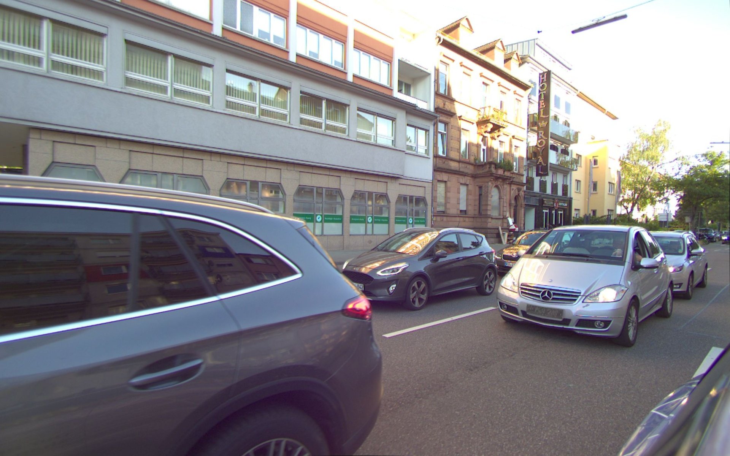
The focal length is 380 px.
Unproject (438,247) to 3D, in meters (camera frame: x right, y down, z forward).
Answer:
(1.73, 0.50, 8.34)

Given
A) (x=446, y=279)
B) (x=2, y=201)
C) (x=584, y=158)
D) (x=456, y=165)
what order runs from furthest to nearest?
1. (x=584, y=158)
2. (x=456, y=165)
3. (x=446, y=279)
4. (x=2, y=201)

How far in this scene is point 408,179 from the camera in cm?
2246

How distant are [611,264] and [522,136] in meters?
29.5

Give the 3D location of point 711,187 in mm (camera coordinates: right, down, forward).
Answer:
(35548, -3564, 38131)

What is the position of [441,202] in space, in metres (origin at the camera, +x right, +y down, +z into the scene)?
(5.47, -1.36, 25.20)

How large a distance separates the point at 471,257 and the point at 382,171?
13.1 metres

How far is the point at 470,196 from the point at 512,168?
395 centimetres

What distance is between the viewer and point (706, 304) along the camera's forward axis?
25.1 feet

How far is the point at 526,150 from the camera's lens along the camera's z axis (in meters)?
32.9

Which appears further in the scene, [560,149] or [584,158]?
[584,158]

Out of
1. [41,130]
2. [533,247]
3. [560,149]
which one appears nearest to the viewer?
[533,247]

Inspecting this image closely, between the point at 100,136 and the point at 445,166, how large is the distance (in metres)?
18.6

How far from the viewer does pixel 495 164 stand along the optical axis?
26.6 m

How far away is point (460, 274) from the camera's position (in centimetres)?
778

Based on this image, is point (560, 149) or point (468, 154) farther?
point (560, 149)

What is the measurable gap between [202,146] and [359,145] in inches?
310

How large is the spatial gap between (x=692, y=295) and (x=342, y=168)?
14310 mm

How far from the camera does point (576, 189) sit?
40744 millimetres

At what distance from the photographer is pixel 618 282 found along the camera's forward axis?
4905mm

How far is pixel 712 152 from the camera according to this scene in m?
40.2

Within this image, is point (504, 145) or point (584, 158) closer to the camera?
point (504, 145)

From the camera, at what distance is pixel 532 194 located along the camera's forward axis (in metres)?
33.5
